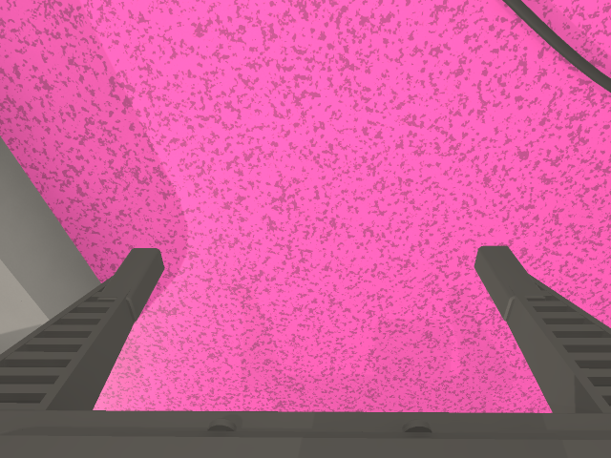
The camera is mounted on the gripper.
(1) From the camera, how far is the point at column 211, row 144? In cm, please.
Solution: Estimated at 18.8 cm.
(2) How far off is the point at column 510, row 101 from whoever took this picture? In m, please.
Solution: About 0.177 m.
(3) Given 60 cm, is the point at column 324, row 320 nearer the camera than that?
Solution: Yes
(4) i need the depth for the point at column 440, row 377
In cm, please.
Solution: The camera is 26.4 cm from the point at column 440, row 377.
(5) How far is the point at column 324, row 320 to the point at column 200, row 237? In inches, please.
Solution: 3.5 in or so.
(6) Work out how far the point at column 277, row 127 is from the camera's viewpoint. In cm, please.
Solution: The camera is 18.4 cm from the point at column 277, row 127.
